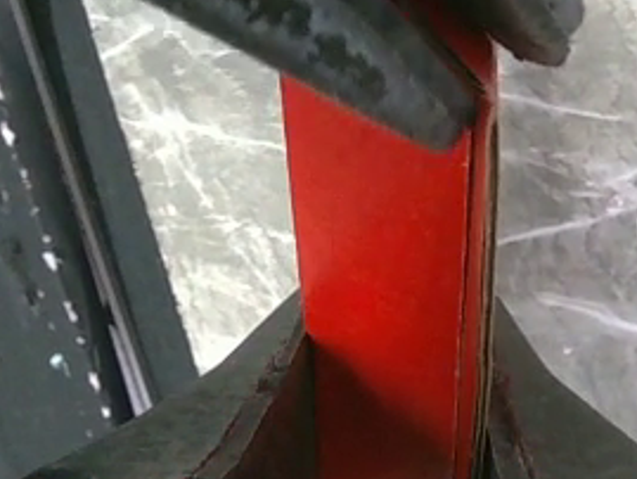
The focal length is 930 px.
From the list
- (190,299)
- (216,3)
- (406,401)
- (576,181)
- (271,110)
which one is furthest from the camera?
(190,299)

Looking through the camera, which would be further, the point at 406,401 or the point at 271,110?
the point at 271,110

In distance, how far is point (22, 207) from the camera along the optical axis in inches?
11.12

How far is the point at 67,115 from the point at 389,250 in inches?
7.29

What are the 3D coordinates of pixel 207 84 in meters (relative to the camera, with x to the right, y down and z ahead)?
(-0.029, -0.041, 0.251)

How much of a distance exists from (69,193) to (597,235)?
0.151 meters

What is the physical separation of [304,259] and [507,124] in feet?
0.409

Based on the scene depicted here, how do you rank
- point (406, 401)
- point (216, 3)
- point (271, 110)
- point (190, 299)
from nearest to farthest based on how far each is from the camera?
1. point (216, 3)
2. point (406, 401)
3. point (271, 110)
4. point (190, 299)

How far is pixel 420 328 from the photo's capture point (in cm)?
11.2

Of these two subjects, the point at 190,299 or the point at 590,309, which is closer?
the point at 590,309

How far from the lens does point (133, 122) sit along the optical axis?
0.262m

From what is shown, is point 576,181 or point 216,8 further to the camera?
point 576,181

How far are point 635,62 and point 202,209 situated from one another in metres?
0.122

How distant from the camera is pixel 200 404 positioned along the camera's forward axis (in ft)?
0.322

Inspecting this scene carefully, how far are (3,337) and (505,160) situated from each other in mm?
166

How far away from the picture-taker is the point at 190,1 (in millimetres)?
49

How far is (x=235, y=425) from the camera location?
0.092 m

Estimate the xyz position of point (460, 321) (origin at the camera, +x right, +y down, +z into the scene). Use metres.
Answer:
(0.017, 0.010, 0.109)

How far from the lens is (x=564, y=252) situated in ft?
0.750

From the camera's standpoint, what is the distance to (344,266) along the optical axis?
0.365 ft

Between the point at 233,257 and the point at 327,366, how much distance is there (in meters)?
0.145

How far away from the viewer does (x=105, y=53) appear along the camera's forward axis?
25.9 cm

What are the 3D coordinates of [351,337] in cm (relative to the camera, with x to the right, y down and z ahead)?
(0.4, 1.2, 11.7)
